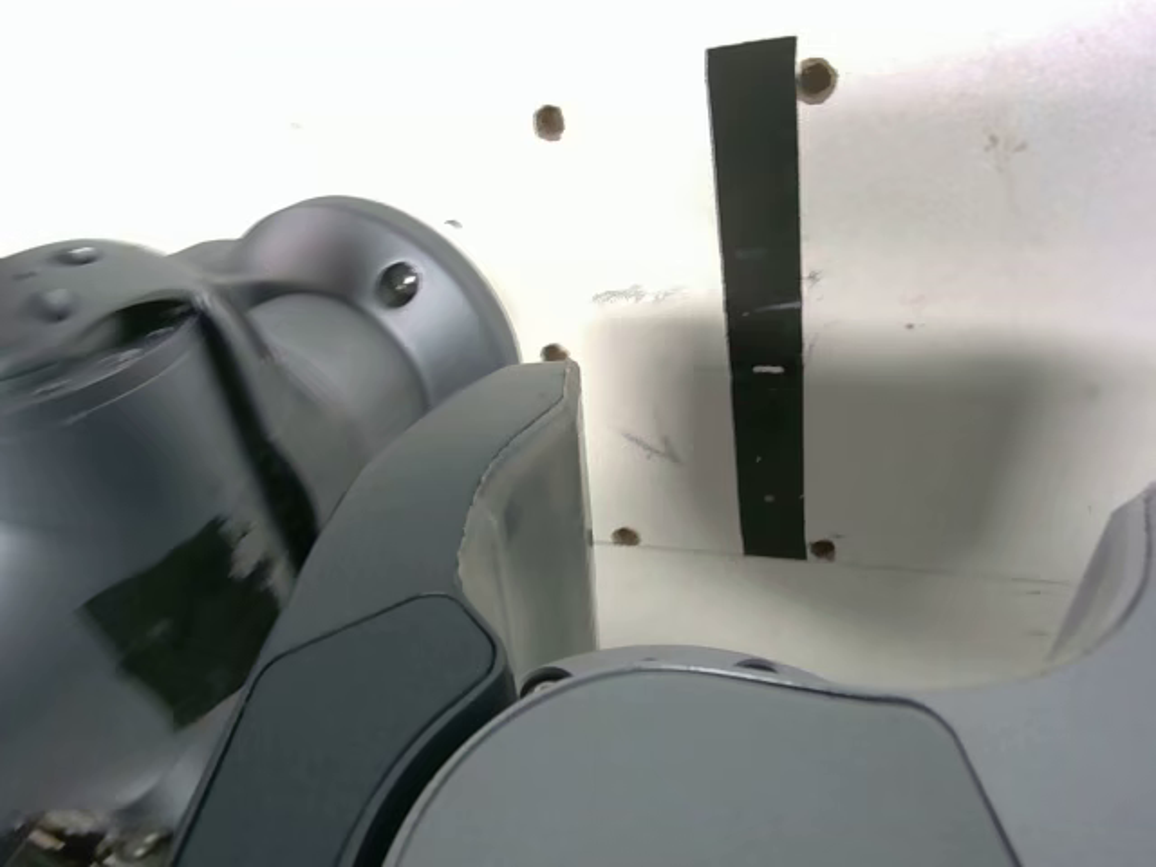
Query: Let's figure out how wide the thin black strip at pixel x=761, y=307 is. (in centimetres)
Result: The thin black strip at pixel x=761, y=307: about 1.9cm.
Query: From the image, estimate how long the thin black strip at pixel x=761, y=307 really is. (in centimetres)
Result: Around 14.8cm, longest side.
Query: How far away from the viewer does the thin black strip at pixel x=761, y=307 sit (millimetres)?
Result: It's about 186mm away.
